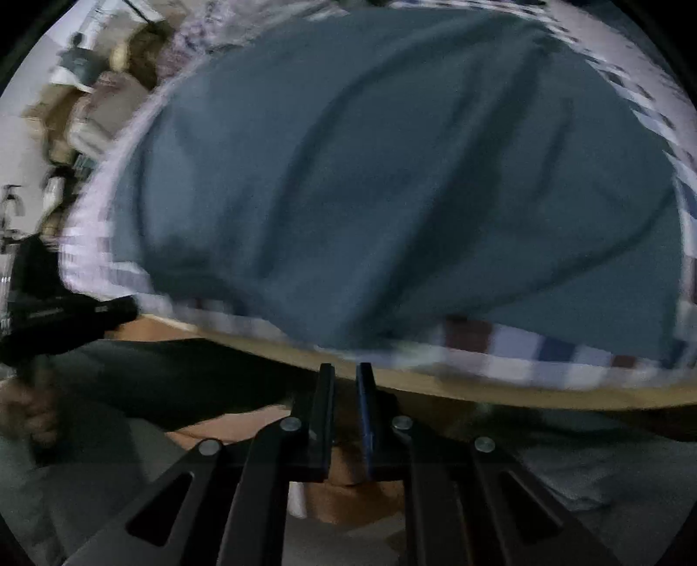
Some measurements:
Query: Checking: how far is the teal garment near column 392, row 174 from my camera right now in cm? Reply in plain English.
Result: It's roughly 11.1 centimetres from the lens.
Query: How much distance lies between the checked bedsheet near column 545, row 348 and the teal garment near column 392, row 174, point to point in cm? Reply in plain English.
Result: That's roughly 11.4 centimetres.
Query: i need the depth for the checked bedsheet near column 545, row 348
Use cm. Reply in plain English.
Result: Estimated at 10.6 centimetres.
